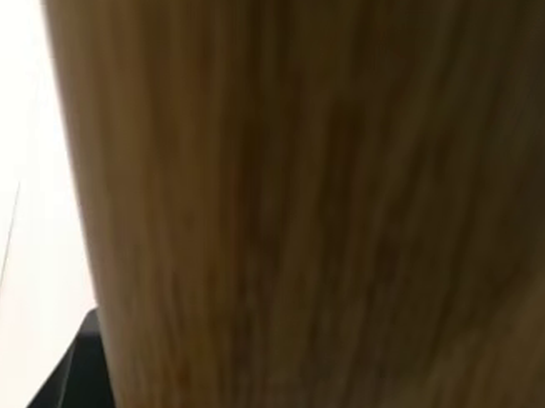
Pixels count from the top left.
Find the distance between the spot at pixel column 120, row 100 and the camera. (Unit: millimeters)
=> About 43 mm
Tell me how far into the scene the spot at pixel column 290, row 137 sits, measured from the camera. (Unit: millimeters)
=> About 42 mm
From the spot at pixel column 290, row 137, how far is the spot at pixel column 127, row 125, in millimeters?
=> About 11 mm
